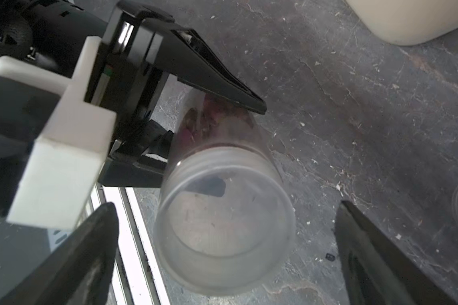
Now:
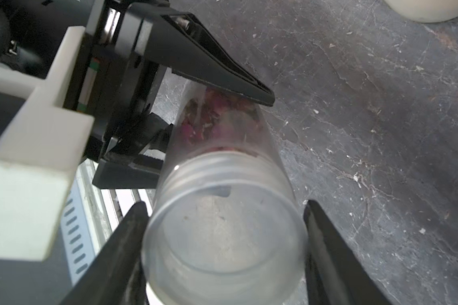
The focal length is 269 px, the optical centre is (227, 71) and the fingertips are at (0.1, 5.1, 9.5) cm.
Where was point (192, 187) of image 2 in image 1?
[201, 170]
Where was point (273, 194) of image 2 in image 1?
[270, 183]
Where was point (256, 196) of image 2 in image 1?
[253, 185]
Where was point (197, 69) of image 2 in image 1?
[199, 78]
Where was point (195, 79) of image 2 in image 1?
[198, 87]
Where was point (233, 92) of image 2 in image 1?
[230, 100]
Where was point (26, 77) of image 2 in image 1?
[59, 77]
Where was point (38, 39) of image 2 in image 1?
[55, 47]
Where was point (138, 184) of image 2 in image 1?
[141, 182]
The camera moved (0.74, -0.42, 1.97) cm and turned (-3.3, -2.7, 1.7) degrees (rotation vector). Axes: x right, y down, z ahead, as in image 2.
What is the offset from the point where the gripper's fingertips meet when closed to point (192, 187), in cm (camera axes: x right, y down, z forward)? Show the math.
In image 1: (201, 170)
Lens distortion: small
With the camera's turn undone = (201, 170) rotated by (3.3, 2.7, -1.7) degrees = (217, 153)
Parallax in y = 153 - 187 = -34 px
Pixels from centre = 153 - 71 = 82 px
Depth = (focal length · move down - pixels from centre · move ahead) / parallax = (269 · (-0.42) - 82 · 1.97) / (-34) = (-112.98 - 161.54) / (-34) = -274.52 / (-34) = 8.1 cm
Right of the camera ≈ -1.1 cm
Down from the camera ≈ 3.3 cm
Offset = (right, down, depth) - fingertips = (-1.1, 3.3, 8.1) - (0.1, 5.1, 9.5) = (-1.2, -1.8, -1.4) cm
If I closed now, would that point be between the fingertips? no
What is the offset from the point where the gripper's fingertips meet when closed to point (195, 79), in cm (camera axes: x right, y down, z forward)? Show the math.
In image 1: (198, 87)
Lens distortion: small
With the camera's turn undone = (198, 87) rotated by (3.3, 2.7, -1.7) degrees = (211, 72)
Parallax in x = 211 - 195 = 16 px
Pixels from centre = 211 - 227 = -16 px
Depth = (focal length · move right - pixels from centre · move ahead) / parallax = (269 · 0.74 - (-16) · 1.97) / 16 = (199.06 - (-31.52)) / 16 = 230.58 / 16 = 14.4 cm
Right of the camera = (x - centre x) · depth / focal length = (195 - 227) · 14.4 / 269 = -1.7 cm
Down from the camera = (y - centre y) · depth / focal length = (79 - 71) · 14.4 / 269 = 0.4 cm
Offset = (right, down, depth) - fingertips = (-1.7, 0.4, 14.4) - (0.1, 5.1, 9.5) = (-1.8, -4.7, 4.9) cm
If I closed now, would that point be between the fingertips? no
